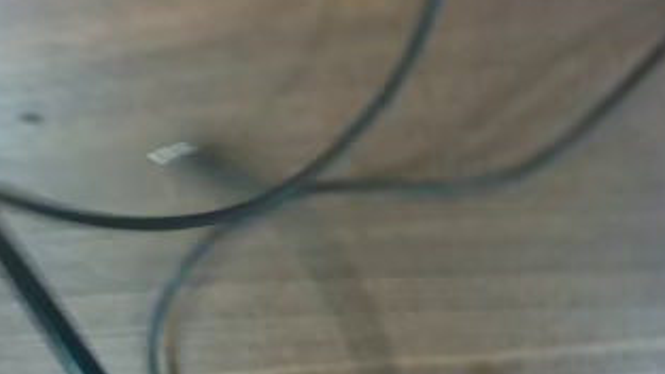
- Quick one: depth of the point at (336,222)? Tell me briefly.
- 236 mm.
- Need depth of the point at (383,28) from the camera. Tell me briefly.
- About 225 mm.
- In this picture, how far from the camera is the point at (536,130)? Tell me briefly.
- Around 231 mm.
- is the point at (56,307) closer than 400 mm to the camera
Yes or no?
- yes
